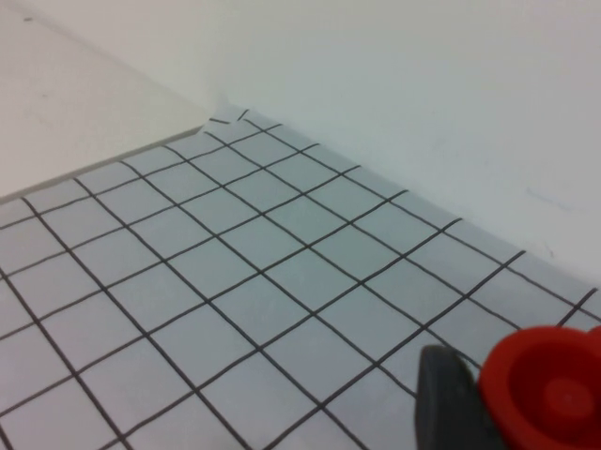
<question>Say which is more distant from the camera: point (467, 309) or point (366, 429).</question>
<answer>Point (467, 309).</answer>
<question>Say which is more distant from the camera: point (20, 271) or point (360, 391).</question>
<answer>Point (20, 271).</answer>
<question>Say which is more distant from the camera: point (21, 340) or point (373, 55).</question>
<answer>Point (373, 55).</answer>
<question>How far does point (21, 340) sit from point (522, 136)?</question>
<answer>About 30.0 centimeters.</answer>
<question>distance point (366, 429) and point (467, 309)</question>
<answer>About 9.9 centimeters.</answer>
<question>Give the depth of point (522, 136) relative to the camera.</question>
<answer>About 33.2 centimeters.</answer>
